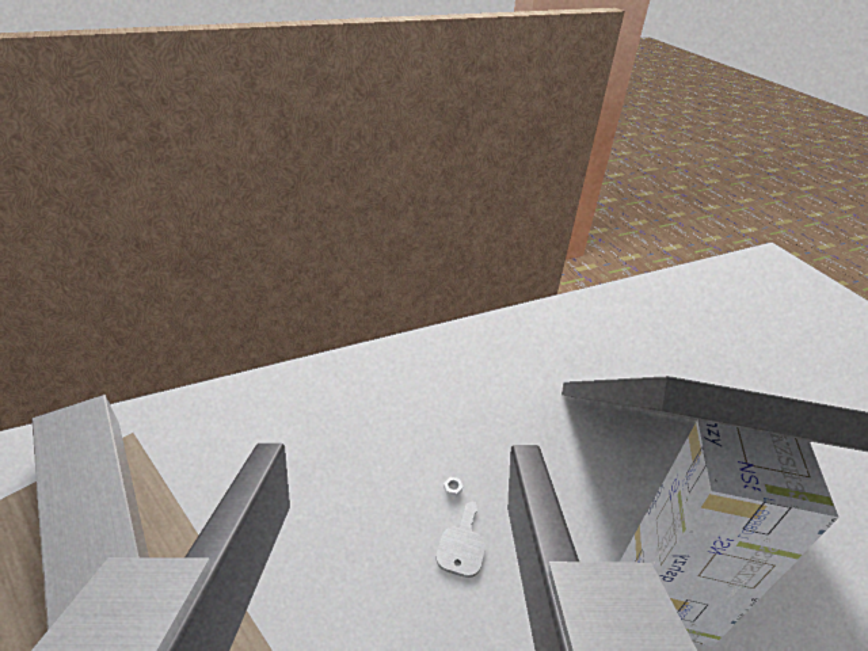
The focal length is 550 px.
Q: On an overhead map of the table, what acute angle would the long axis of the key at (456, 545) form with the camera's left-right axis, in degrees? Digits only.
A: 74
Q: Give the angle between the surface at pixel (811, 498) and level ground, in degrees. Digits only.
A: 0
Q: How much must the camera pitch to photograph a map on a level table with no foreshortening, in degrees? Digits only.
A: 50
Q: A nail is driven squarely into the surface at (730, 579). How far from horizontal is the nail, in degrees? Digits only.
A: 0
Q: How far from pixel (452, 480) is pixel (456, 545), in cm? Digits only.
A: 4
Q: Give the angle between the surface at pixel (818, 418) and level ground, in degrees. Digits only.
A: 44
